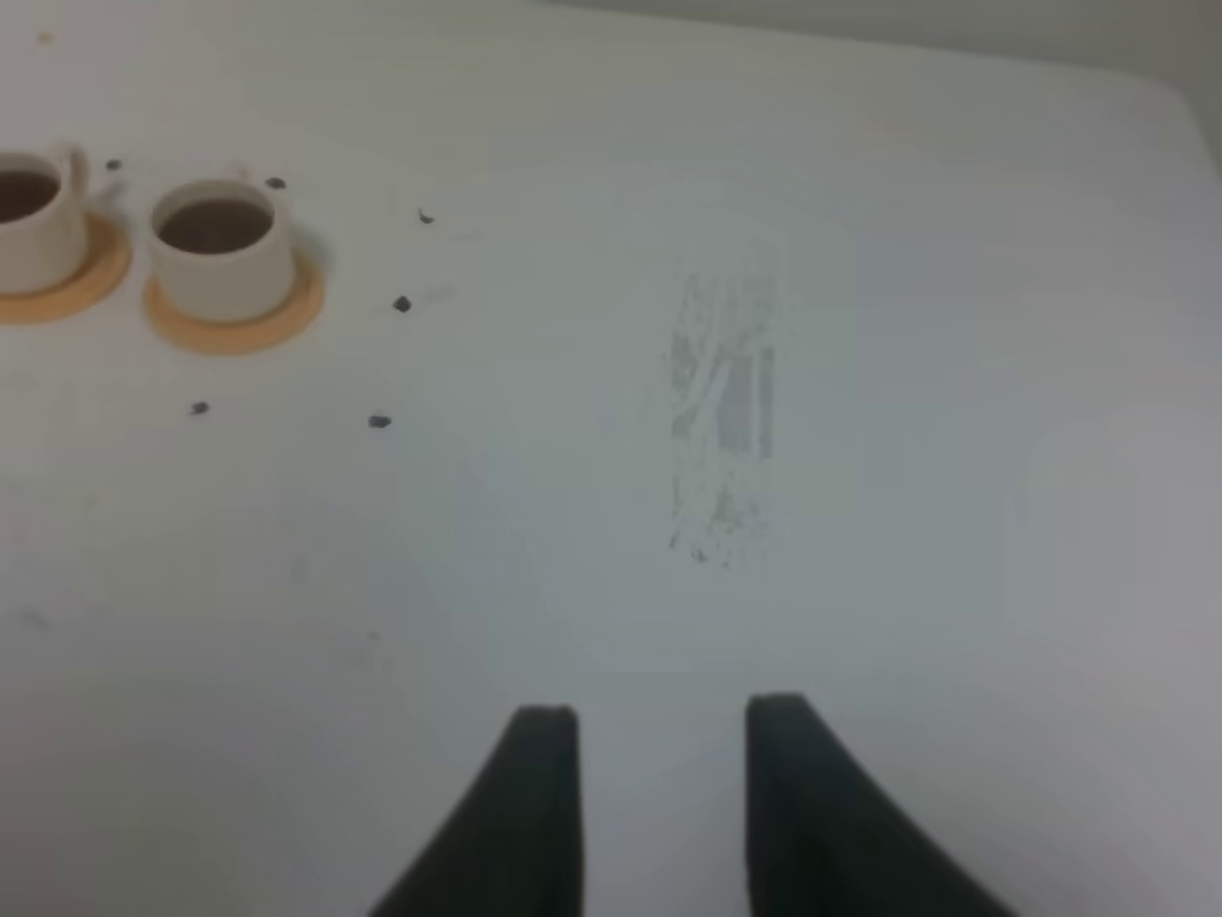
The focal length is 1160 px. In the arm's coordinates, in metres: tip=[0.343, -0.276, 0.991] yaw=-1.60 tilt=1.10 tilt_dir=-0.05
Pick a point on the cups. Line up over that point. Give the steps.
Cups: pixel (29, 214)
Spot straight below the gripper: below the picture
Offset right in the picture ≈ -0.218 m
Offset up in the picture ≈ 0.330 m
Picture right, in the arm's axes = (cos(yaw), sin(yaw)) = (cos(-1.60), sin(-1.60)) = (-0.029, -1.000)
Picture up, in the arm's axes = (-sin(yaw), cos(yaw)) = (1.000, -0.029)
Move = offset right × picture right + offset up × picture up = -0.218 × (-0.029, -1.000) + 0.330 × (1.000, -0.029) = (0.336, 0.208) m
New position = tip + move = (0.343, -0.276) + (0.336, 0.208) = (0.679, -0.068) m
Distance to move = √(0.336² + 0.208²) = 0.395 m
Lined up already (within 0.02 m)? 0.395 ≥ 0.02, so no
